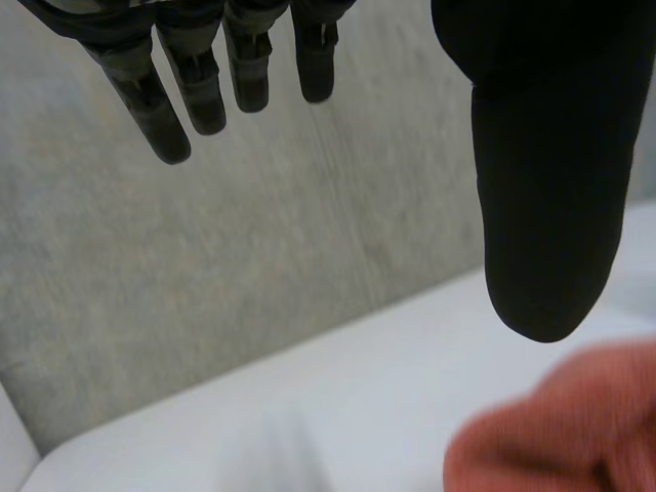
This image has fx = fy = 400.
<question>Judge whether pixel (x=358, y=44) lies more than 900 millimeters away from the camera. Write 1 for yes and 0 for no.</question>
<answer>0</answer>
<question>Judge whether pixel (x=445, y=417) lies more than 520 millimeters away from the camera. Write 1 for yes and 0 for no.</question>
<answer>0</answer>
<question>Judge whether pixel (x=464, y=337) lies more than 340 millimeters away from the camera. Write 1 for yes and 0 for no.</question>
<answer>1</answer>
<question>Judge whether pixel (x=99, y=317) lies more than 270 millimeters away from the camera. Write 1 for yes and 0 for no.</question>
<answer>1</answer>
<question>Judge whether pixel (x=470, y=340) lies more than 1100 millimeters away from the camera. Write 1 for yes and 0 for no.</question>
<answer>0</answer>
